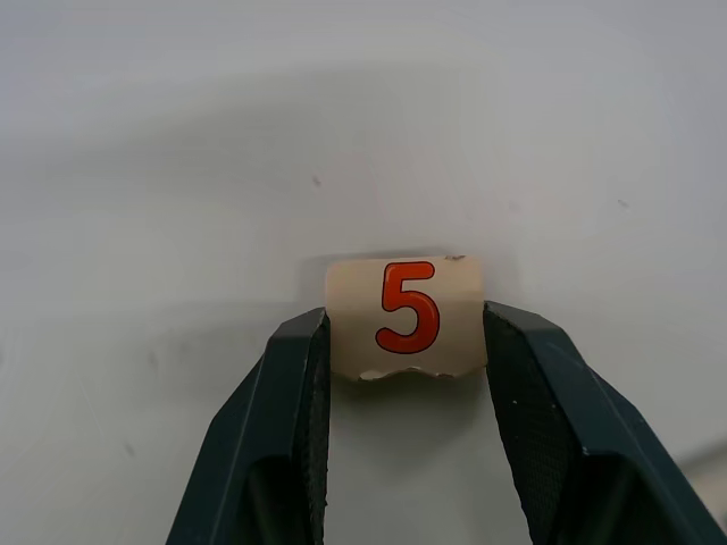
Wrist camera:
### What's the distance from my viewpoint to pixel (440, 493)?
0.090 m

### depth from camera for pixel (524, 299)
0.111 m

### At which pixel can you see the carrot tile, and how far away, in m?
No carrot tile in view

